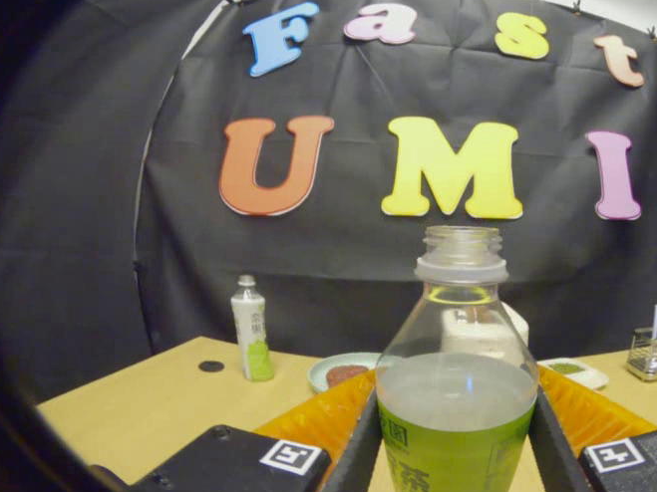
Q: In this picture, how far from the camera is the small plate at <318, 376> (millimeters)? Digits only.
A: 536
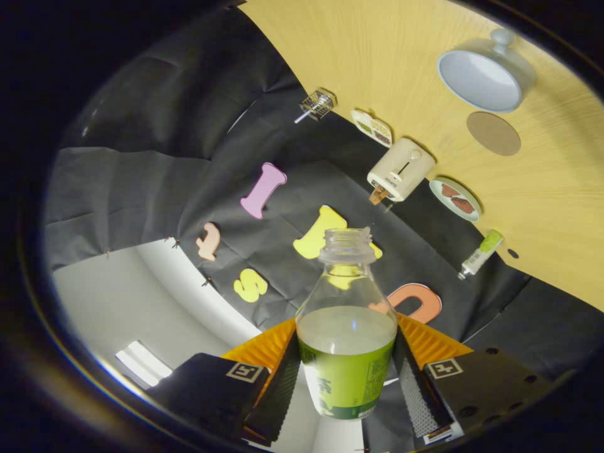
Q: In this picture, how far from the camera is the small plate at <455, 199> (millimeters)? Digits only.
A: 514
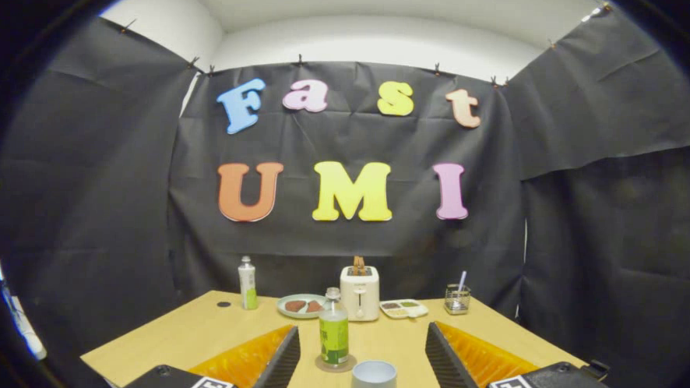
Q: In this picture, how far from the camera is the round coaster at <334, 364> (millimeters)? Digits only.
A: 418
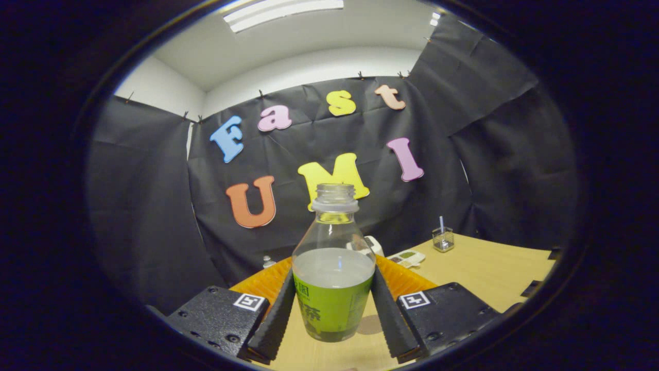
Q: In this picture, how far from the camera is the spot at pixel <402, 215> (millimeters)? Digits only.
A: 877
